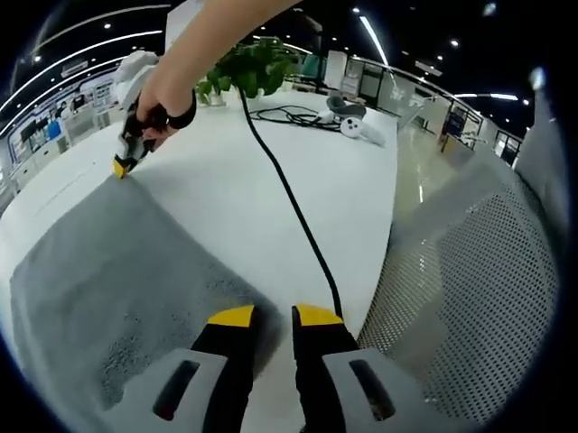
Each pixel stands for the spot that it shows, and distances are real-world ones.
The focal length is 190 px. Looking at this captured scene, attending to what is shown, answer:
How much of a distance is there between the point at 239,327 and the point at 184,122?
22.0cm

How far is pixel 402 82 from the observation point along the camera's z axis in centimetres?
385.2

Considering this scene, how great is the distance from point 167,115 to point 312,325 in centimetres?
25.2

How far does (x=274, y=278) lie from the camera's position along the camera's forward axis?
0.160m

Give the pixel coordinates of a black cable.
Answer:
(296, 207)

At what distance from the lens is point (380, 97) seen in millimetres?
4580

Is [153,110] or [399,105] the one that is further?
[399,105]

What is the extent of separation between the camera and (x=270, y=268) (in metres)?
0.167

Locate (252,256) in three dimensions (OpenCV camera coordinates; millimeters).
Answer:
(-29, 34, 174)

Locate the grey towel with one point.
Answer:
(108, 261)

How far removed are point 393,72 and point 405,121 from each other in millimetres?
5679

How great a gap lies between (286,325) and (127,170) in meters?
0.306

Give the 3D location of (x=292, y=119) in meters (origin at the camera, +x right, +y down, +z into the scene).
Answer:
(0.027, -0.302, 0.520)

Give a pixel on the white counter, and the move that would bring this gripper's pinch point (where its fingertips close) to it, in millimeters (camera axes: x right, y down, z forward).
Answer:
(244,198), offset (-46, -77, 109)

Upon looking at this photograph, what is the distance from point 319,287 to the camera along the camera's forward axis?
15.8 cm

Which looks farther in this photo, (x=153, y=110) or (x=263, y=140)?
(x=263, y=140)

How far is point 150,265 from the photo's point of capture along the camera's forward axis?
147mm

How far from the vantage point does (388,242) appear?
8.43 inches

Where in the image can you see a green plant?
(248,73)

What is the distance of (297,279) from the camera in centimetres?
16.2

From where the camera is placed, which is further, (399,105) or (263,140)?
(399,105)
